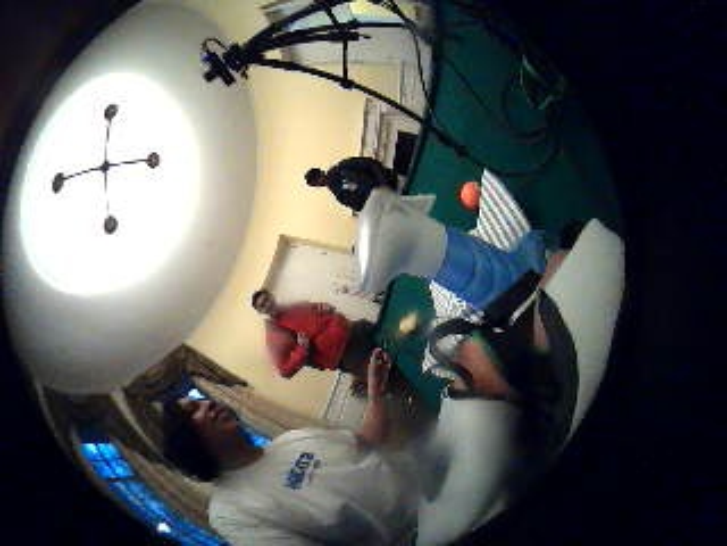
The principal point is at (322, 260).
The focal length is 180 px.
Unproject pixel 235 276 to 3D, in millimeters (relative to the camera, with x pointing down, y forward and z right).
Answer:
(318, 3360, -1778)

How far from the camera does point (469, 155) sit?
329 millimetres

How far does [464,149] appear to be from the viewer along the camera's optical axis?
0.34 m

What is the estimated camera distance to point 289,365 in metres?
1.10

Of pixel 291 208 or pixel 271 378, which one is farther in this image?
pixel 291 208

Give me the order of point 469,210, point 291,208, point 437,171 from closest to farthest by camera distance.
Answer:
point 469,210 < point 437,171 < point 291,208

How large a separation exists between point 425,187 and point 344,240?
251.6 cm

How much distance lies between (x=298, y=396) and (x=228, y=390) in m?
1.01

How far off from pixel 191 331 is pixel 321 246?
313.7cm

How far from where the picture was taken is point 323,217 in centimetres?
327.3

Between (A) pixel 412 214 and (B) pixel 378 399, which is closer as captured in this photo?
(A) pixel 412 214

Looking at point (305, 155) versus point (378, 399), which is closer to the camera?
point (378, 399)

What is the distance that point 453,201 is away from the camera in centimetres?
42.8

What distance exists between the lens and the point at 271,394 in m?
2.08

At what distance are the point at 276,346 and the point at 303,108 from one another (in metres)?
3.55

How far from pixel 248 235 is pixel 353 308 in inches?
109.55

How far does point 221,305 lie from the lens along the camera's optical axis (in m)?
3.02

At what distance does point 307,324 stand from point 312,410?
1.69 metres

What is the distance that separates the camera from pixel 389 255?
0.301 feet

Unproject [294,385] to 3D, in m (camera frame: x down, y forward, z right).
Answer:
(1.765, 2.132, -0.395)

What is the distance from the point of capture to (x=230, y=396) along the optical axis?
1830 mm

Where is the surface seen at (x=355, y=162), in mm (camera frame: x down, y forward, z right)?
(-917, 1490, 310)

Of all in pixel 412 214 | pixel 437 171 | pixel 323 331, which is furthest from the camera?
pixel 323 331
